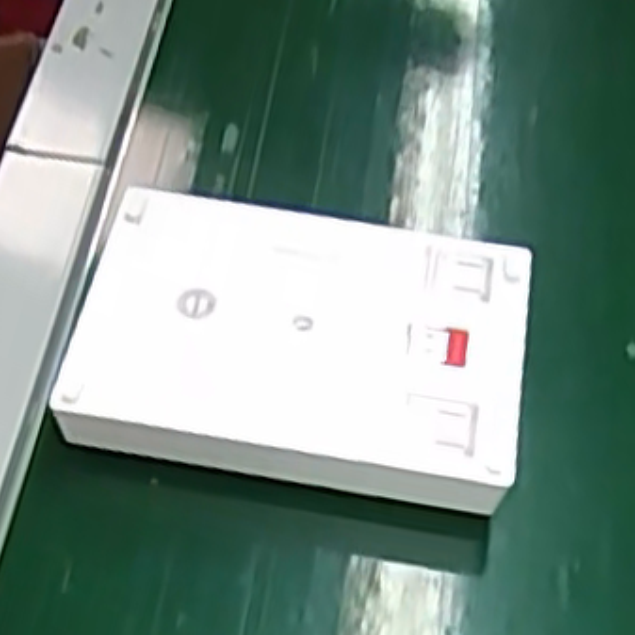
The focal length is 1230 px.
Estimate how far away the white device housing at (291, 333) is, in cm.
40.0
